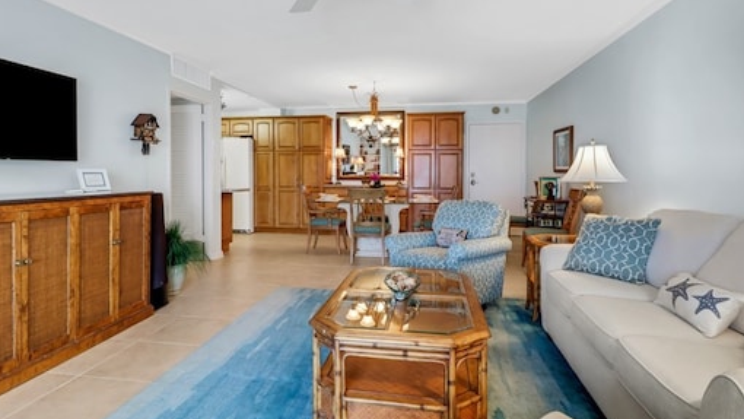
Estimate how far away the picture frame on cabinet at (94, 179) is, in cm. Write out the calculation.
Opposite edges: (78, 180), (109, 181)
Actual size ≈ 24.7 cm
Size in the image = √((109 - 78)² + (181 - 180)²) = 31 px
Focal length ≈ 420 px
Depth = focal length · actual size / size in the image = 420 · 24.7 / 31 = 334.6 cm
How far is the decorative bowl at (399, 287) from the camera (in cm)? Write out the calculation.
Opposite edges: (384, 283), (419, 283)
Actual size ≈ 19.2 cm
Size in the image = 419 - 384 = 35 px
Depth = focal length · actual size / size in the image = 420 · 19.2 / 35 = 230.4 cm
